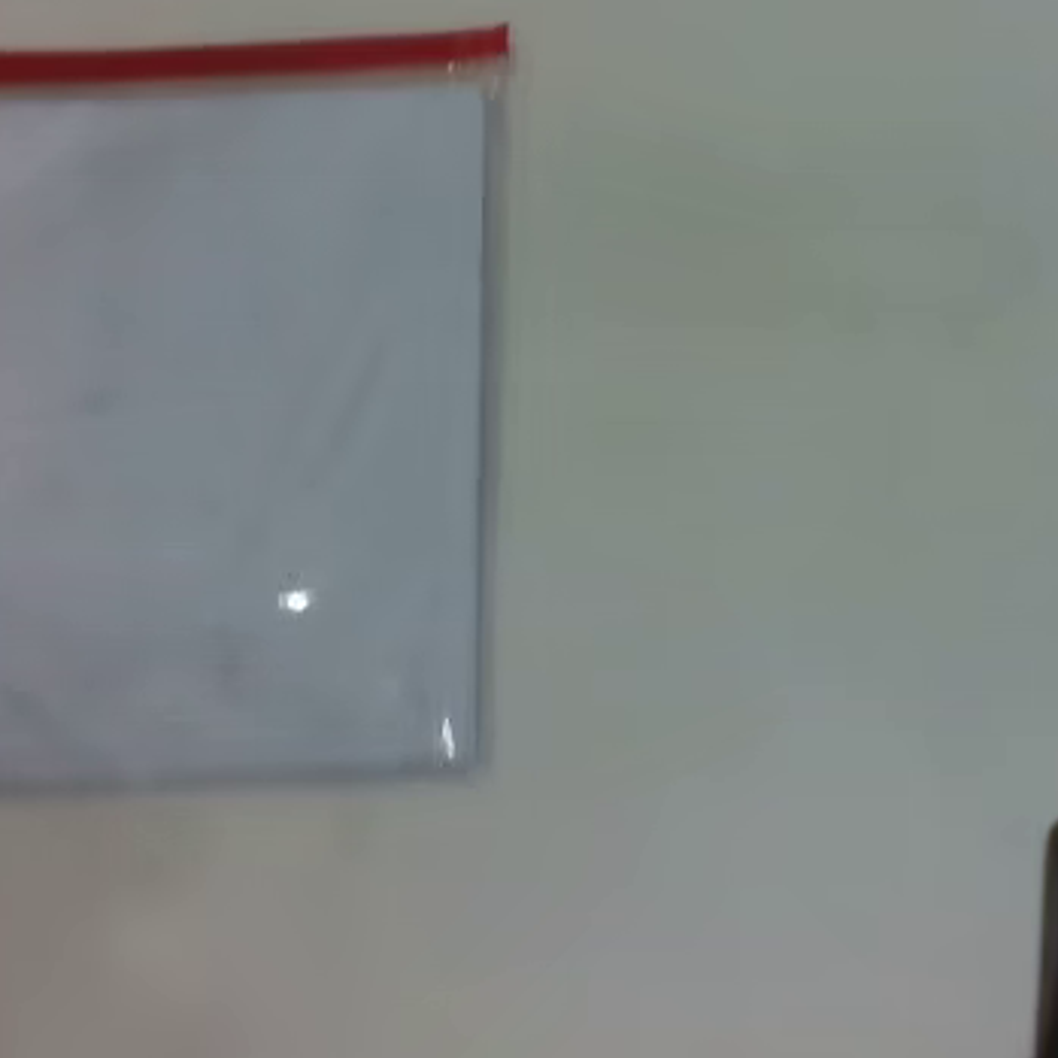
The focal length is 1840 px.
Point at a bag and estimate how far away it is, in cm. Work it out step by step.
Pixel: (156, 428)
Endpoints: (163, 50), (163, 786)
Span in pixels = 786 − 50 = 736 px
Actual span ≈ 23.9 cm
Distance = focal length × actual span / span in pixels = 1840 × 23.9 / 736 = 59.8 cm
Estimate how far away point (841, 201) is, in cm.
57.3
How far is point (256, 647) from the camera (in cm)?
54.0
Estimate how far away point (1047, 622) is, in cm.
52.7
